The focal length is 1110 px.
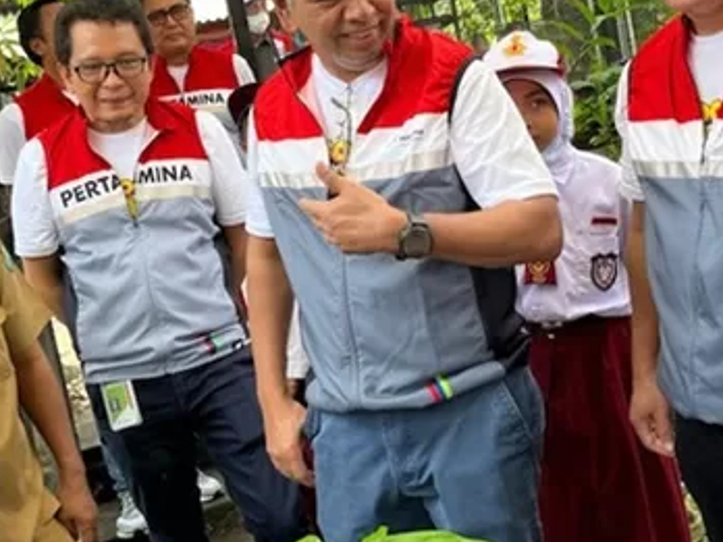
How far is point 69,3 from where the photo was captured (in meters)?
2.57

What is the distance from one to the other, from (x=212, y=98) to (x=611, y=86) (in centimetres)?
131

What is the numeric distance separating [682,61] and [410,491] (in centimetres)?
84

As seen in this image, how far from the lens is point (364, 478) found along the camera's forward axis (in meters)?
1.84

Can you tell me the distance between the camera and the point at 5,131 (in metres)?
3.50

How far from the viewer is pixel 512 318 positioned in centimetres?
185

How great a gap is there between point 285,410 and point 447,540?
4.27 ft

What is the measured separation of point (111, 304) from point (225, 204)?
0.37 metres

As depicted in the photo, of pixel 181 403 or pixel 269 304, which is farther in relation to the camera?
pixel 181 403

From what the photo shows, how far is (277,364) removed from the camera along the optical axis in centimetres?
206

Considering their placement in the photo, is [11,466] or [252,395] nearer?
[11,466]

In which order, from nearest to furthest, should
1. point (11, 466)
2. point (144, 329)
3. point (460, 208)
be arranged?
1. point (460, 208)
2. point (11, 466)
3. point (144, 329)

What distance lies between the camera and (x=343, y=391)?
1.82 m

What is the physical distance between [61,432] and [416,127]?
44.4 inches

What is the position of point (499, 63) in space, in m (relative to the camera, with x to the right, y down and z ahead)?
(0.30, -0.45, 2.39)

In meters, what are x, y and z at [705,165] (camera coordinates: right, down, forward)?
(0.54, -0.17, 1.77)

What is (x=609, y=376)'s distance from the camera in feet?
7.78

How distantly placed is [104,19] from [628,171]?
4.05 ft

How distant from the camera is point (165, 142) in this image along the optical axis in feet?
8.44

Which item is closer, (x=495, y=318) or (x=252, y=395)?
(x=495, y=318)

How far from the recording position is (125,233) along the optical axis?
251 cm

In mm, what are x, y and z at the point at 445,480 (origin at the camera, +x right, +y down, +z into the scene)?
(133, 336, 1784)

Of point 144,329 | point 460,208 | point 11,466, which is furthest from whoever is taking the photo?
point 144,329
